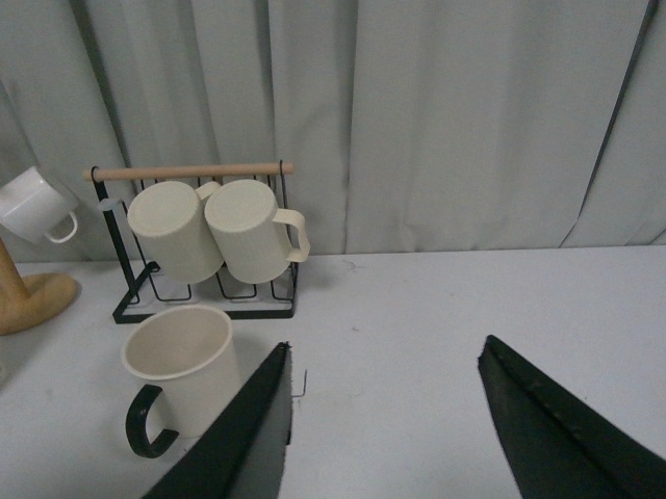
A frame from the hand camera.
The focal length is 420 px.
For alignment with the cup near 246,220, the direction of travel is left.
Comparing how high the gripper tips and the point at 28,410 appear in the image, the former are higher.
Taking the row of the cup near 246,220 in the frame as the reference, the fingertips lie below it.
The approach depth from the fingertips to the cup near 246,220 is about 305 millimetres.
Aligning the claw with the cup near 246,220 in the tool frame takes 97 millimetres to the left and 111 millimetres down.
